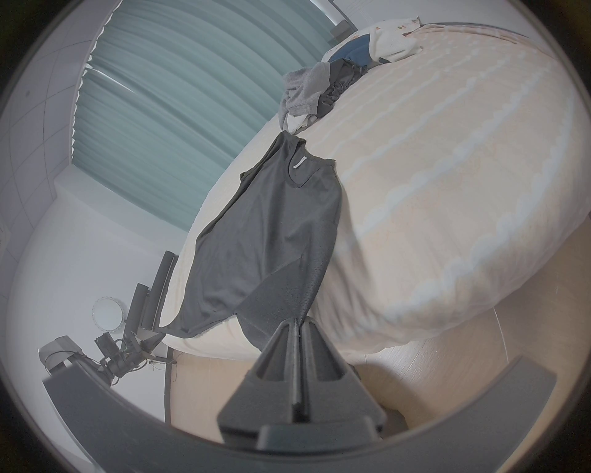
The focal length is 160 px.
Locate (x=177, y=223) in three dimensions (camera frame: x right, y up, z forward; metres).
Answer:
(-1.961, 0.216, 2.279)

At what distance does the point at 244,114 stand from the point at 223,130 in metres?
0.277

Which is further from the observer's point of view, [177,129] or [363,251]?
[177,129]

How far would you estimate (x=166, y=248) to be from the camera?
2.092m

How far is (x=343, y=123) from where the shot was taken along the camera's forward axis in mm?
263

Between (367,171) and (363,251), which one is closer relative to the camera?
(363,251)

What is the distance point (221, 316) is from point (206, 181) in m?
2.040

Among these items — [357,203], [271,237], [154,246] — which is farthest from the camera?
[154,246]

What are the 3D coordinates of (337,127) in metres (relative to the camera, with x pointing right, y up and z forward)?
(0.084, 0.213, 0.269)

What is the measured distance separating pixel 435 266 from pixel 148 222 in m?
3.064

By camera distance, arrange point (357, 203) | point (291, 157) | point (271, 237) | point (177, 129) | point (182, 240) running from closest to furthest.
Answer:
1. point (357, 203)
2. point (271, 237)
3. point (291, 157)
4. point (177, 129)
5. point (182, 240)

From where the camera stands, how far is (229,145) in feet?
4.926

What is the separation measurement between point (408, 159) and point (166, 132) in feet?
7.026

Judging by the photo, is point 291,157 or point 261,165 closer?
point 291,157

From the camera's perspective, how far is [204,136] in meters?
1.380

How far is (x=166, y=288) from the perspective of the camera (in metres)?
1.828

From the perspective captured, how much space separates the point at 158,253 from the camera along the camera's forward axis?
1970 mm

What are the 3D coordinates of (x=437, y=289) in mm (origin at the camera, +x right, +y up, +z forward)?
(102, -37, 87)

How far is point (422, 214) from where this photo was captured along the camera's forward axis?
105 mm

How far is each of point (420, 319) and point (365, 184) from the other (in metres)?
0.139

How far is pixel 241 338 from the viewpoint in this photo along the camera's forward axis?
21.0 centimetres

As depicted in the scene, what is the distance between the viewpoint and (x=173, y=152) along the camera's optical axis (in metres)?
1.431

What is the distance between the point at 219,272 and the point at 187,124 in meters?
1.806
